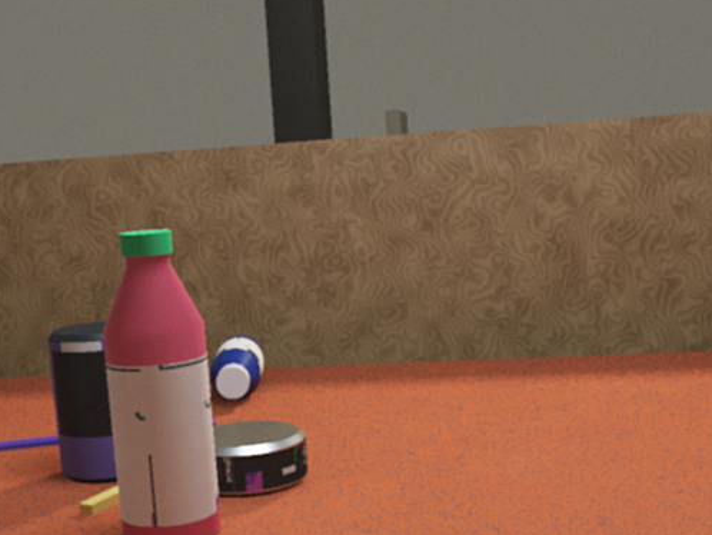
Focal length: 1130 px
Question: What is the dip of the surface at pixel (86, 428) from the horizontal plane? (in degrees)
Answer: 90

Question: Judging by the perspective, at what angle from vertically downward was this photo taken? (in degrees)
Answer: 84

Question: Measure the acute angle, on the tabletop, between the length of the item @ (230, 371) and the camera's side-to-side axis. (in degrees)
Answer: 87

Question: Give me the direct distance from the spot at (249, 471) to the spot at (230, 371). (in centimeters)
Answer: 28.9

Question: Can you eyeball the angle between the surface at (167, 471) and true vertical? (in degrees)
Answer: 0

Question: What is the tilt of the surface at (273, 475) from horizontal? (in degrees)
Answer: 90

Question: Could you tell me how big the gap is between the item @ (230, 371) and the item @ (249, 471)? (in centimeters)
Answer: 20.2

